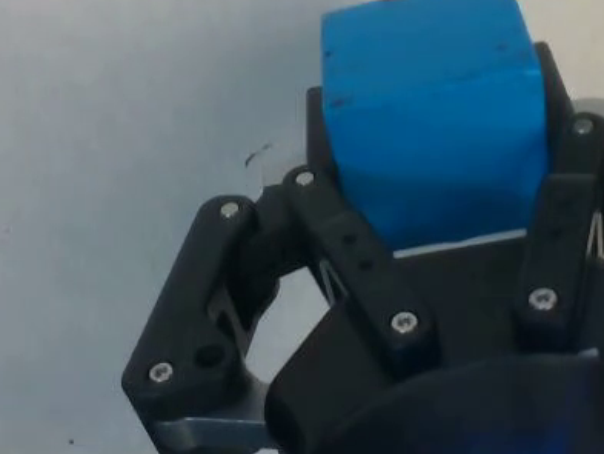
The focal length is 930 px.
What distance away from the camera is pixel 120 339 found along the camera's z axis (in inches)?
17.96

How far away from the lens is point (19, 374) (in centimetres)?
47.4

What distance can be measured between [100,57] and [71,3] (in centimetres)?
2.3

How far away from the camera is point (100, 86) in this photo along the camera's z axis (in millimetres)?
368

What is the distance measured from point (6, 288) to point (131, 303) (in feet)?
0.19

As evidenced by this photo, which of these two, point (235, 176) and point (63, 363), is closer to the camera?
point (235, 176)

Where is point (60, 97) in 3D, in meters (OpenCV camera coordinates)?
(-0.095, -0.051, 0.372)

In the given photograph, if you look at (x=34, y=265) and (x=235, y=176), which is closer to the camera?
(x=235, y=176)

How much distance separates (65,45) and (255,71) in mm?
72

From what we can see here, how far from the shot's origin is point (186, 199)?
1.317 feet

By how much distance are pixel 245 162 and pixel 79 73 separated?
7.4cm

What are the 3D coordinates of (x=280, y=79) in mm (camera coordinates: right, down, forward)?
(-8, -57, 363)

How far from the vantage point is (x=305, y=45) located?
35.4 cm

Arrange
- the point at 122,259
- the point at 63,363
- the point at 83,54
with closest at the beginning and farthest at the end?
the point at 83,54 → the point at 122,259 → the point at 63,363

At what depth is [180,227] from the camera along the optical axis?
1.349 ft

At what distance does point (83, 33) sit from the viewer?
13.95 inches

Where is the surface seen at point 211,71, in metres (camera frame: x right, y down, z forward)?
(-0.035, -0.060, 0.362)

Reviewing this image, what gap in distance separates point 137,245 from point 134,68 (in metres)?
0.09

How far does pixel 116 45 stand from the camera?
1.171ft

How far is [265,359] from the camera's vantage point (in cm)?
45.9

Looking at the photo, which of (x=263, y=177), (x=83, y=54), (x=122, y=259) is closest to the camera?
(x=83, y=54)

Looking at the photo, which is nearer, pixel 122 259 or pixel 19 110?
pixel 19 110

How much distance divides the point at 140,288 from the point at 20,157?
83mm
